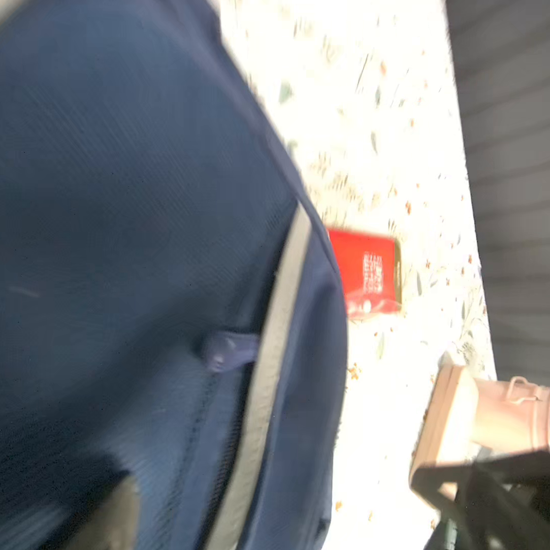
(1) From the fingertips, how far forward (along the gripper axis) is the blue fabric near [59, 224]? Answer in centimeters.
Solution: about 2.4 centimeters
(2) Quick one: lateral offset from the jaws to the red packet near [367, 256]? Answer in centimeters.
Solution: right: 7.4 centimeters
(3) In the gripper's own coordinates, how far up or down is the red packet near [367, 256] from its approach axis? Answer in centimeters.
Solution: down: 3.6 centimeters
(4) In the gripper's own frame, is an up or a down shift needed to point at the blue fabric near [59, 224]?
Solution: up
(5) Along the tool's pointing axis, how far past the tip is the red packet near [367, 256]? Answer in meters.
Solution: about 0.264 meters
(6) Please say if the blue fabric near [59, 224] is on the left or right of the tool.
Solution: left
